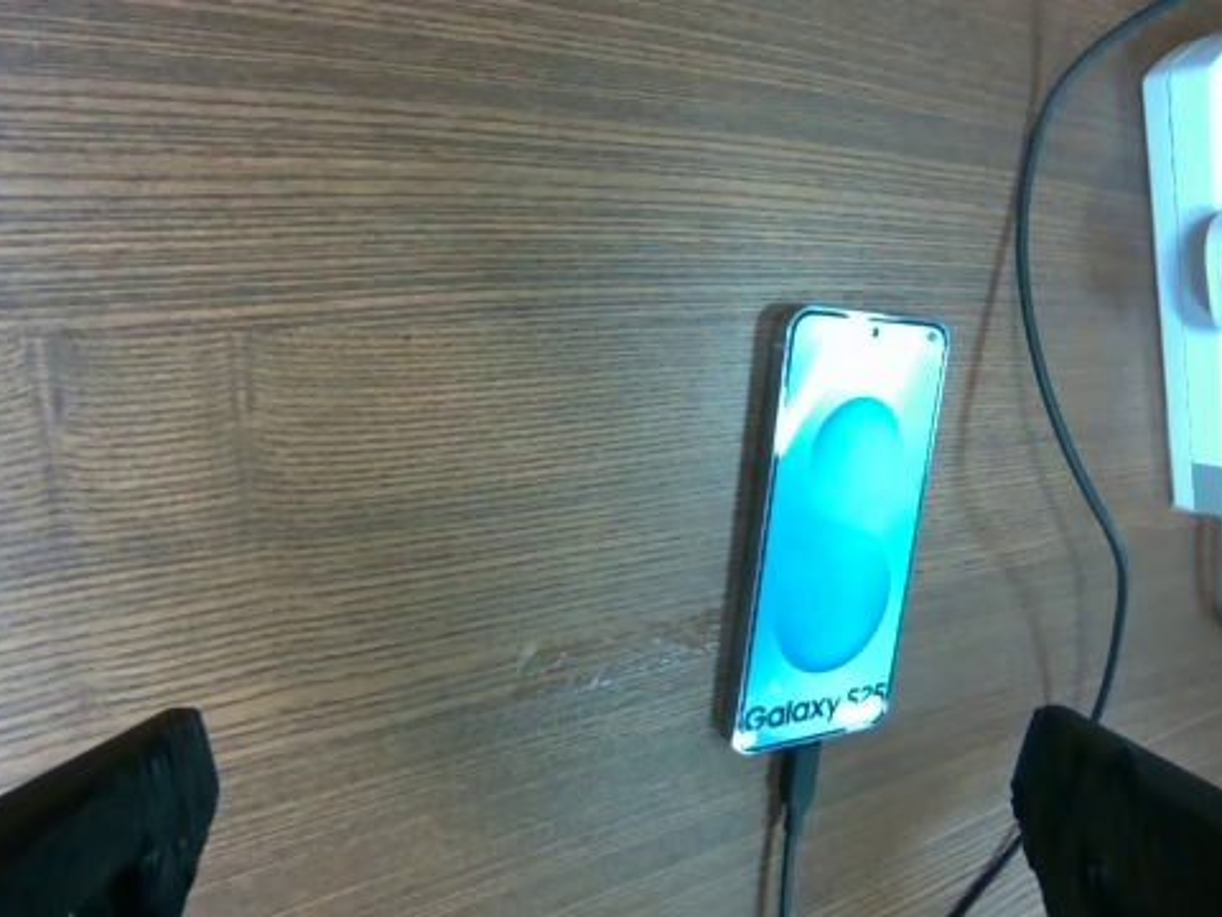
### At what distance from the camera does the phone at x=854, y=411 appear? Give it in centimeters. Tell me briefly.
The phone at x=854, y=411 appears at a camera distance of 26.3 cm.

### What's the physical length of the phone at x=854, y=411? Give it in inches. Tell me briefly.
Taking its longest dimension, the phone at x=854, y=411 measures about 5.7 in.

